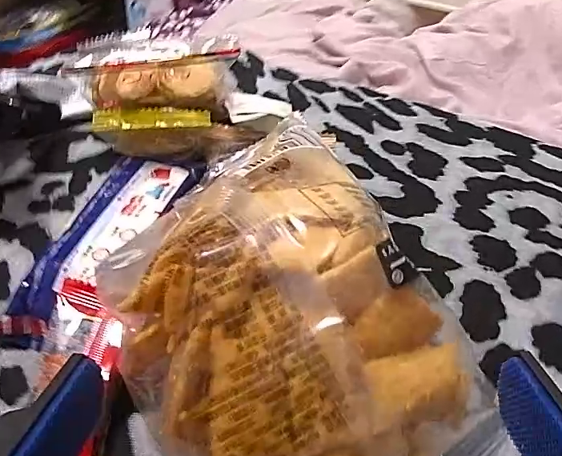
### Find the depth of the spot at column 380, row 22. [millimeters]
1005 millimeters

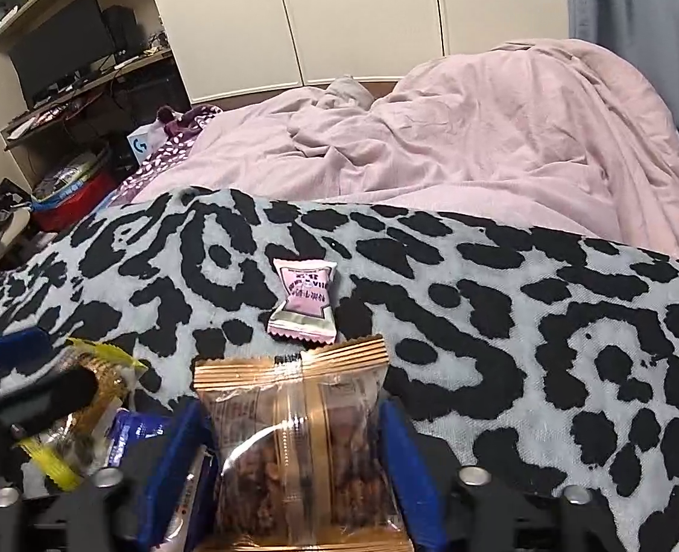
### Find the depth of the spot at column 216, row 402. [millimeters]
109 millimeters

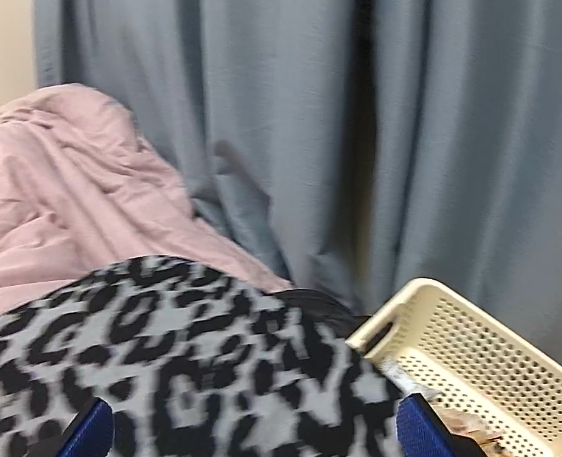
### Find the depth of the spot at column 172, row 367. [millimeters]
224 millimeters

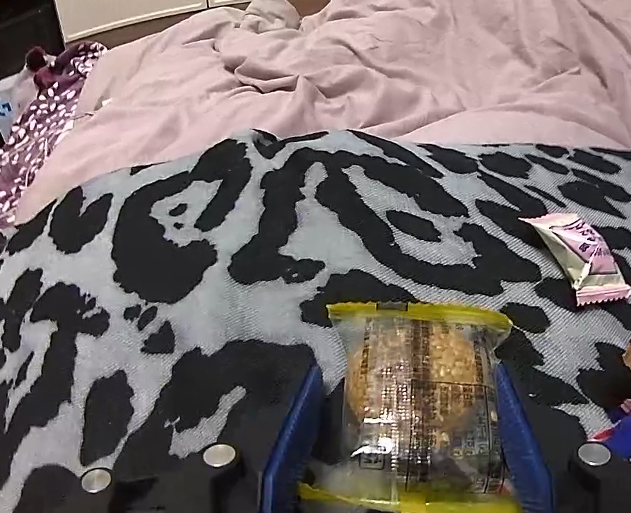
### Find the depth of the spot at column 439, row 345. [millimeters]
119 millimeters

